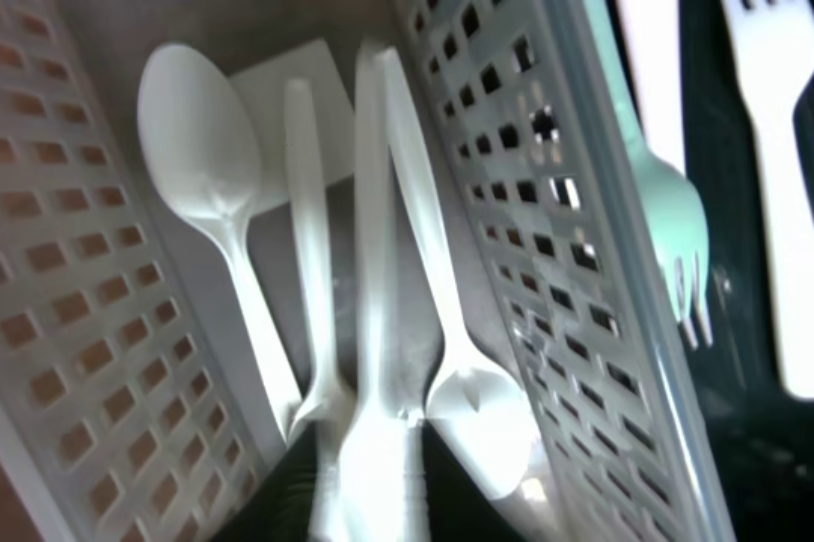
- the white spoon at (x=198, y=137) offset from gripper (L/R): left: 5 cm
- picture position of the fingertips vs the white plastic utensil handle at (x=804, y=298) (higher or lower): lower
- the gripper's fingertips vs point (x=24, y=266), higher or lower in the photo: lower
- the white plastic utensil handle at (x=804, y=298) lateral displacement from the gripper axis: right: 16 cm
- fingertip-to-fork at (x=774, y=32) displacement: right: 13 cm / up: 7 cm / forward: 10 cm
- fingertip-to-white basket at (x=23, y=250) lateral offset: left: 8 cm
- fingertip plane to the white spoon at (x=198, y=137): 9 cm
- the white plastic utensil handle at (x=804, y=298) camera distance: 17 cm
